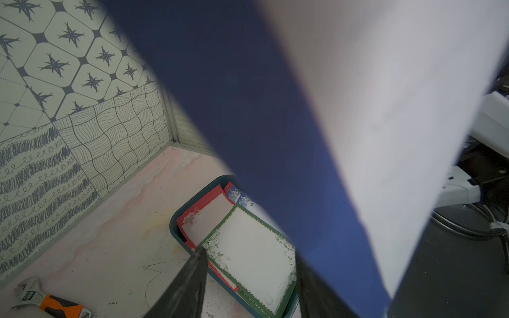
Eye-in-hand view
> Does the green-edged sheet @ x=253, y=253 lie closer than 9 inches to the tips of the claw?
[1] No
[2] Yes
1
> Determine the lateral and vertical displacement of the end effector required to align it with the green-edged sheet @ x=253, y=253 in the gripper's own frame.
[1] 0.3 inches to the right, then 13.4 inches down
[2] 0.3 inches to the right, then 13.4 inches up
1
